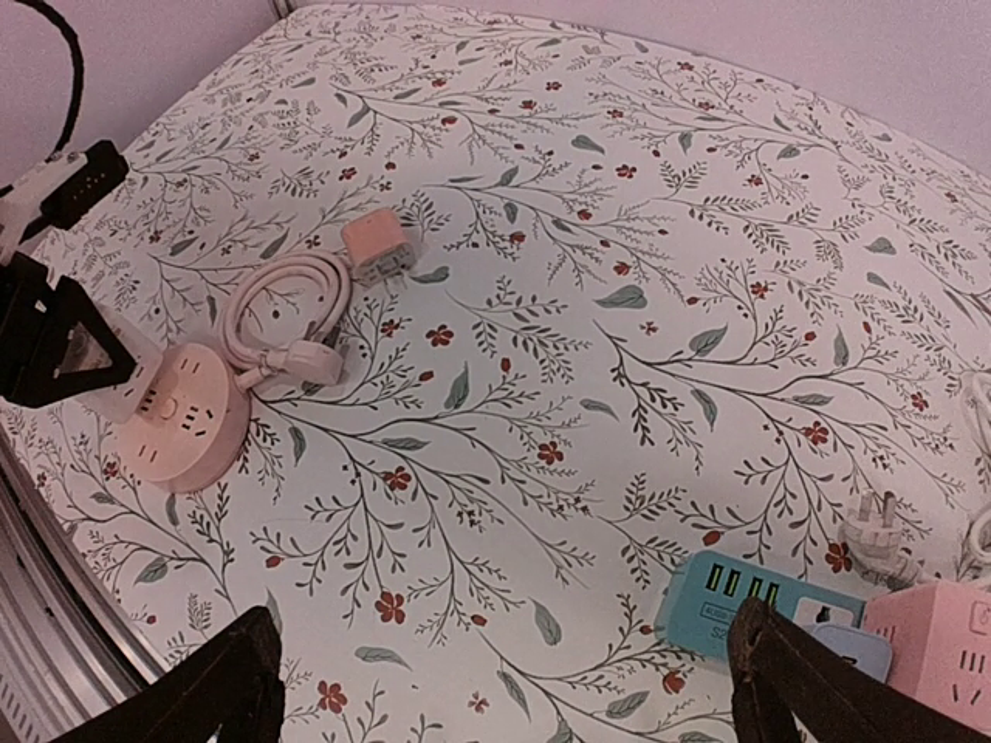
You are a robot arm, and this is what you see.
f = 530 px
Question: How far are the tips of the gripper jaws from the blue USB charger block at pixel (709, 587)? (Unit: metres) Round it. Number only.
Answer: 0.17

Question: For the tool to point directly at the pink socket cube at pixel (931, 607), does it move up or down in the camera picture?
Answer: down

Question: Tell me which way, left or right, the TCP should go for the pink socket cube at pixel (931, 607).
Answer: right

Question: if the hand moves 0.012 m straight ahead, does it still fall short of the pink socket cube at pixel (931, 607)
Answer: yes

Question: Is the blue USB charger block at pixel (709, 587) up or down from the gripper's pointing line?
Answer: down

